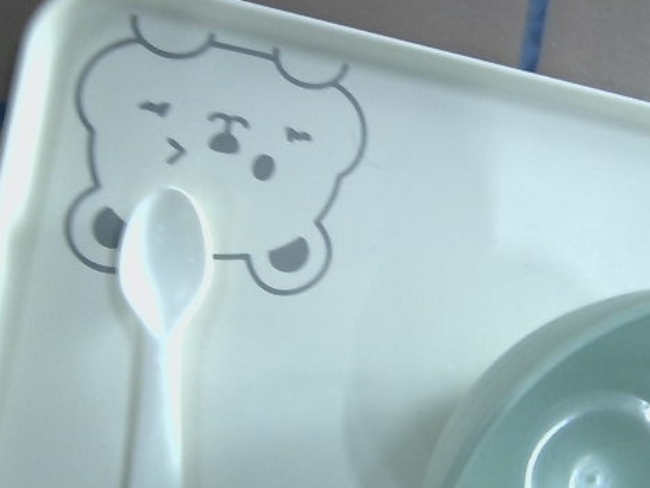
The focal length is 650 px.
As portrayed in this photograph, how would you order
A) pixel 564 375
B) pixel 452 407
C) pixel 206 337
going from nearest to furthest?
pixel 564 375 → pixel 206 337 → pixel 452 407

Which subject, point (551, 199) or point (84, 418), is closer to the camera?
point (84, 418)

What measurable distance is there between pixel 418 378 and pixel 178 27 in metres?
0.17

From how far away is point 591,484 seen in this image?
20.7cm

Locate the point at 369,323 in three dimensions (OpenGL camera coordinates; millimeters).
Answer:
(19, -34, -275)

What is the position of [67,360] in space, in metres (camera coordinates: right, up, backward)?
(-0.096, -0.043, -0.251)

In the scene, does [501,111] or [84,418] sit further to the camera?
[501,111]

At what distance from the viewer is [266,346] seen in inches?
10.50

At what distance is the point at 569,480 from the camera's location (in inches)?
8.11

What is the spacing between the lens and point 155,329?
0.819ft

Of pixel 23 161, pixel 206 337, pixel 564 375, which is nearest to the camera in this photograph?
pixel 564 375

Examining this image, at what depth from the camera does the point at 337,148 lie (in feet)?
0.88

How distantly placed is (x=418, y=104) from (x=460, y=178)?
0.04m

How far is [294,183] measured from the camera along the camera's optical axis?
0.867 ft

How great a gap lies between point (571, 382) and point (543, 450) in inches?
1.00

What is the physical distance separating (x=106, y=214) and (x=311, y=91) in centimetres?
9.2

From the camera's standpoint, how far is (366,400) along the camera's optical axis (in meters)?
0.28

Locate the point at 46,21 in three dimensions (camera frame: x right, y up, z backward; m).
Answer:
(-0.098, 0.079, -0.234)

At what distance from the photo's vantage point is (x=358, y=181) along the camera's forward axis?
27.0 cm

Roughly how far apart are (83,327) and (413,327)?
0.13m

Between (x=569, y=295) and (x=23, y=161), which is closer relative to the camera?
(x=23, y=161)

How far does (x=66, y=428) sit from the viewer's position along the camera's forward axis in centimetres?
25.3

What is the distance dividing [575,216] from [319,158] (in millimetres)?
122
